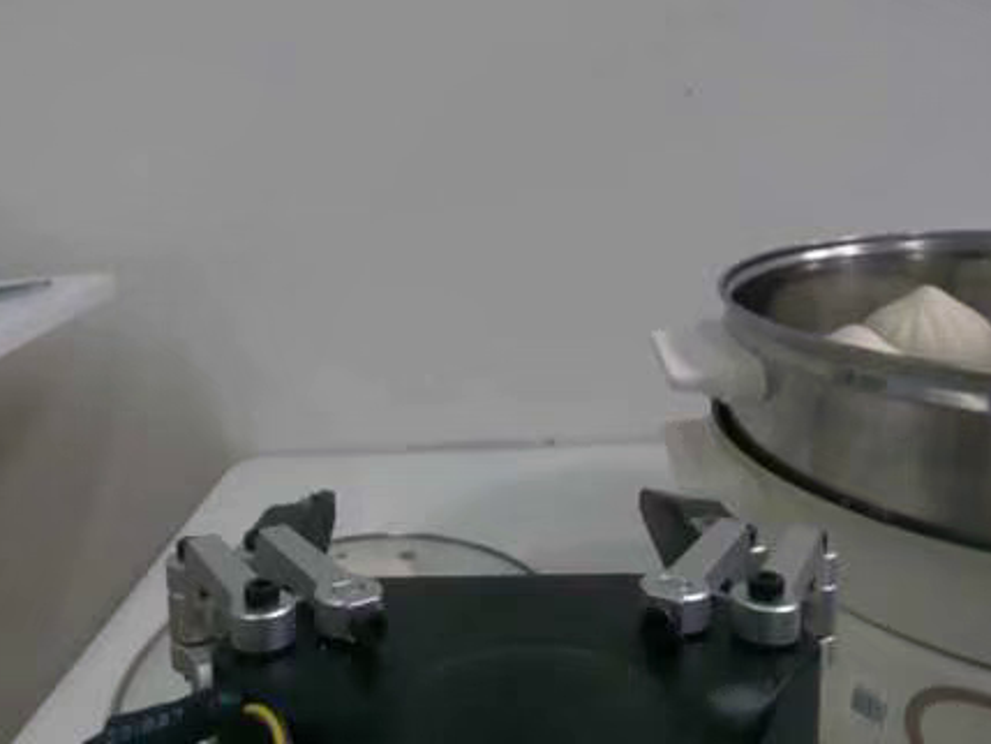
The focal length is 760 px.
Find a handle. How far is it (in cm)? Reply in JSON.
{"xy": [708, 363], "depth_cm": 37.5}
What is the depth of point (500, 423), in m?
0.754
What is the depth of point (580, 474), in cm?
68.5
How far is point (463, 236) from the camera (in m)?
0.704
